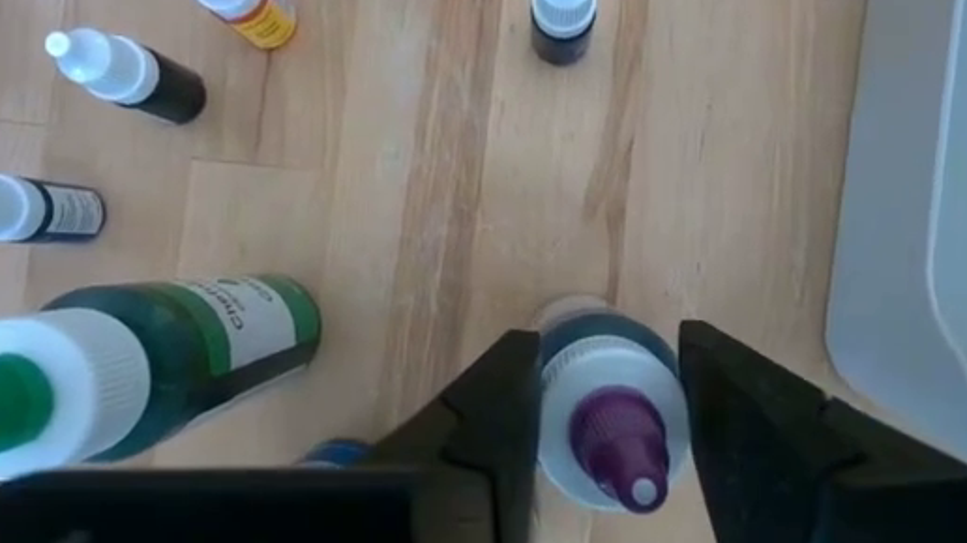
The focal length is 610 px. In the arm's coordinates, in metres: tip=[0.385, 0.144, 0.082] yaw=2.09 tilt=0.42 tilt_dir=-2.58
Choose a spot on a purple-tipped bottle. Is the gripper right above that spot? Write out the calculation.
Purple-tipped bottle: at (609, 435)
Where the gripper would land: (611, 344)
Error right in the image ≈ -0.002 m
Error up in the image ≈ -0.012 m
Image right, in the arm's axes = (cos(yaw), sin(yaw)) = (cos(2.09), sin(2.09)) = (-0.496, 0.868)
Image up, in the arm's axes = (-sin(yaw), cos(yaw)) = (-0.868, -0.496)
Move = error right · image right + error up · image up = -0.002 · (-0.496, 0.868) + (-0.012) · (-0.868, -0.496) = (0.011, 0.004) m
Target = tip + move = (0.385, 0.144) + (0.011, 0.004) = (0.396, 0.148) m
Distance to move = √(0.011² + 0.004²) = 0.012 m
Lined up (within 0.02 m)? 0.012 < 0.02, so yes
